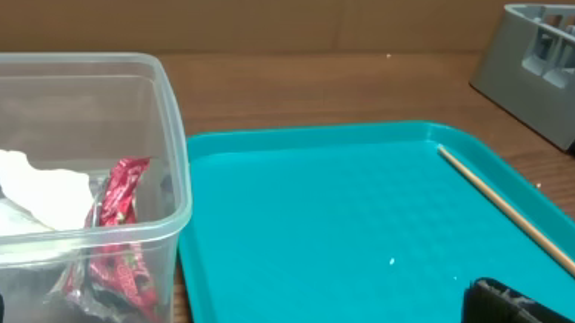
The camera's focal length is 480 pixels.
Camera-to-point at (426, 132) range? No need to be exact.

486 mm

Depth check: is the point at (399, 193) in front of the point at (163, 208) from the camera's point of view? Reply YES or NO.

NO

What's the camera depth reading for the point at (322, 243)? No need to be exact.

353 mm

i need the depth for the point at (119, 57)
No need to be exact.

316 mm

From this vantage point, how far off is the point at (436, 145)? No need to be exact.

482 mm

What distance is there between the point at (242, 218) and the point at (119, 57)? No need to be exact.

147 mm

